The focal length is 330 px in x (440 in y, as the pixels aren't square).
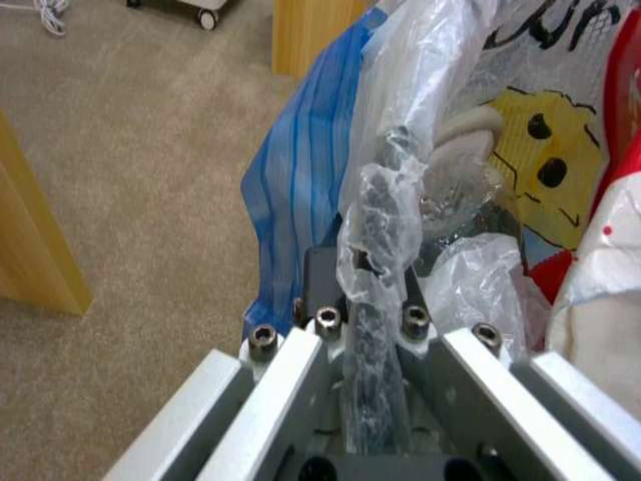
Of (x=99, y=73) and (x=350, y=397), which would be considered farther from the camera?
(x=99, y=73)

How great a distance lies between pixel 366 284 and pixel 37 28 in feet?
3.84

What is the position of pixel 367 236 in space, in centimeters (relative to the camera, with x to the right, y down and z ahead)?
(1.4, -0.1, 9.4)

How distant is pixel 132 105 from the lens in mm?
750

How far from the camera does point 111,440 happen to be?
39.1 centimetres

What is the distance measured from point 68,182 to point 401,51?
27.71 inches

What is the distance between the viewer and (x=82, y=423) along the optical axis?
39.7 centimetres

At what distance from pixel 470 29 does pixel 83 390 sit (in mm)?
510

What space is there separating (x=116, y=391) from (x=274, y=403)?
0.45m

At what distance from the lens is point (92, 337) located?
45.5 centimetres

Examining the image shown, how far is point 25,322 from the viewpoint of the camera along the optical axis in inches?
17.81

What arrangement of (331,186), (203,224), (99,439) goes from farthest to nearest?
(203,224) > (99,439) > (331,186)

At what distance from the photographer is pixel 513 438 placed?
6.6 centimetres

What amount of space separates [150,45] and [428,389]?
1.05m

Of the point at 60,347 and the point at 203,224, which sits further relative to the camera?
the point at 203,224

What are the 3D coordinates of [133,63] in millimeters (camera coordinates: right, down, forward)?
(-484, -347, 846)

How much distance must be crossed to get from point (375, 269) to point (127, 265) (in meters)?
0.54

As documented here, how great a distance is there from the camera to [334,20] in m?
0.83

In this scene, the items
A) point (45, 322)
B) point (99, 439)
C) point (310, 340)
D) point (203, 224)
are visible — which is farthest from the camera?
point (203, 224)

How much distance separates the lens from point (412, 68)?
9.9cm

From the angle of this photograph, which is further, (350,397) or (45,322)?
(45,322)

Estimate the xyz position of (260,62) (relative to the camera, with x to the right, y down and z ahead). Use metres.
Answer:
(-0.169, -0.384, 0.935)

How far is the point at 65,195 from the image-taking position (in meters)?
0.58
